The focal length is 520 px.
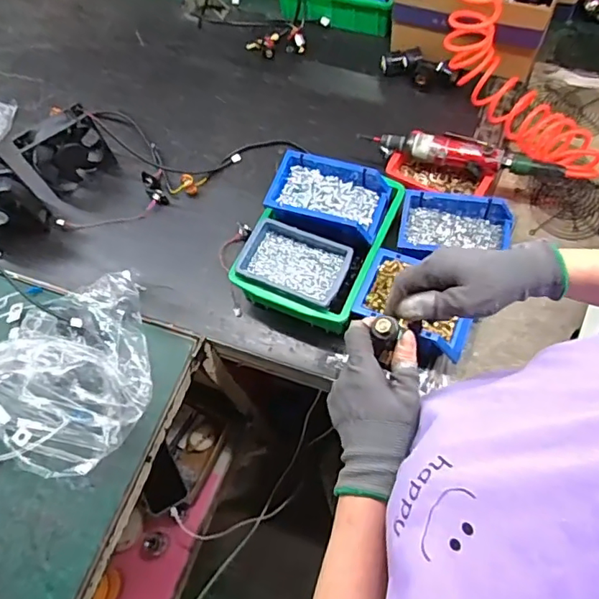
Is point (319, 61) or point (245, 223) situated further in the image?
point (319, 61)

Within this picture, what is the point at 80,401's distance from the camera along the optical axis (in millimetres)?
717

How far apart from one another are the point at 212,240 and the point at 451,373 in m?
0.415

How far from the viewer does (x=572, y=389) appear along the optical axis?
30.2cm

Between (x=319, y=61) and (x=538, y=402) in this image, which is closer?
(x=538, y=402)

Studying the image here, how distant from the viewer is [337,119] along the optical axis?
36.41 inches

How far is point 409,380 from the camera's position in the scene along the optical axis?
0.432 meters

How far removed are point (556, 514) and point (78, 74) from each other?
1.122m

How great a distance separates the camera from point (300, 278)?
2.372 feet

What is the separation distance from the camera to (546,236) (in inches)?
31.16

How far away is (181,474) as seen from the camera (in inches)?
38.99

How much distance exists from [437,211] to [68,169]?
0.608 metres

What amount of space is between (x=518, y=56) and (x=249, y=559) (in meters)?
1.221

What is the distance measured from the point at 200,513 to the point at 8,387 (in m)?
0.468

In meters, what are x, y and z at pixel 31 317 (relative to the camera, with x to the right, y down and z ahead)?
(-0.381, 0.025, 0.743)

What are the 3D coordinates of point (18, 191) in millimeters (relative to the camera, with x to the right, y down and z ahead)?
(-426, -164, 789)

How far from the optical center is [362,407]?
16.77 inches

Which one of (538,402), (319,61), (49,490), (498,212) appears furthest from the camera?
(319,61)

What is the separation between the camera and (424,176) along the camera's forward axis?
0.816 meters

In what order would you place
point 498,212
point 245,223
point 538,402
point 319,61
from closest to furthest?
point 538,402 < point 498,212 < point 245,223 < point 319,61

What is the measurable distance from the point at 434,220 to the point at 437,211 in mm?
15

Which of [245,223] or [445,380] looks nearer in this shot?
[445,380]

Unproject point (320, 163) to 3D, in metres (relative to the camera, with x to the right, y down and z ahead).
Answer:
(0.031, -0.197, 0.754)
